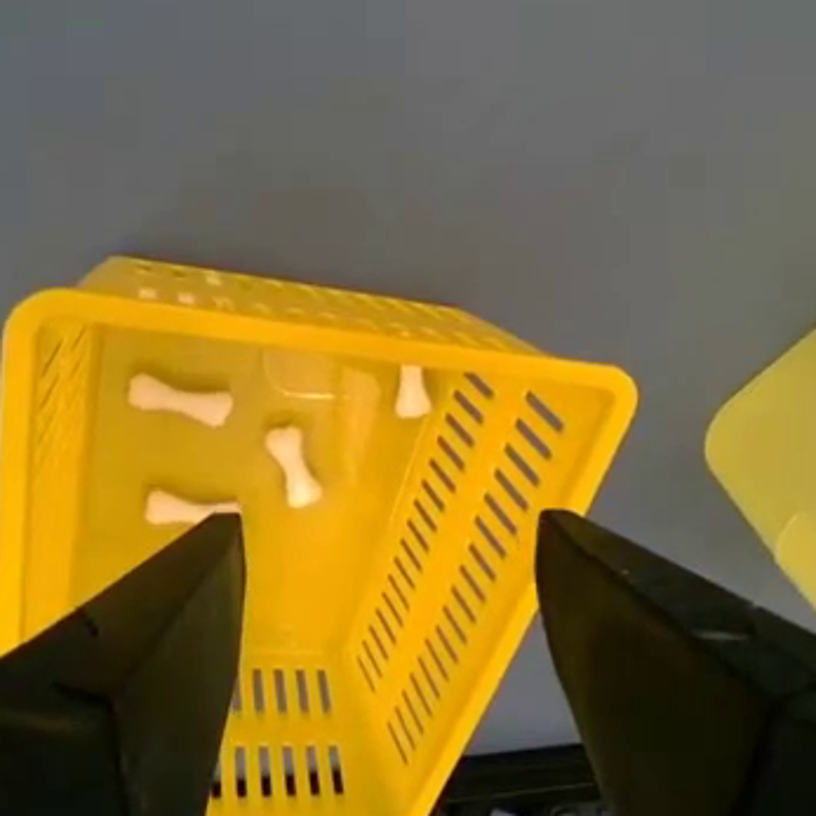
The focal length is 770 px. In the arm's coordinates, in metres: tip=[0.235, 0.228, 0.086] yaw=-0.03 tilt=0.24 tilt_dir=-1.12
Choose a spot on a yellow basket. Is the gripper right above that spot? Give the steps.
Yellow basket: pixel (389, 572)
Spot straight below the gripper: (331, 304)
Error right in the image ≈ 0.017 m
Error up in the image ≈ -0.085 m
Image right, in the arm's axes = (cos(yaw), sin(yaw)) = (cos(-0.03), sin(-0.03)) = (1.000, -0.030)
Image up, in the arm's axes = (-sin(yaw), cos(yaw)) = (0.030, 1.000)
Move = error right × image right + error up × image up = 0.017 × (1.000, -0.030) + (-0.085) × (0.030, 1.000) = (0.014, -0.086) m
Target = tip + move = (0.235, 0.228) + (0.014, -0.086) = (0.249, 0.142) m
Distance to move = √(0.014² + (-0.086)²) = 0.087 m
Lined up (within 0.02 m)? 0.087 ≥ 0.02, so no
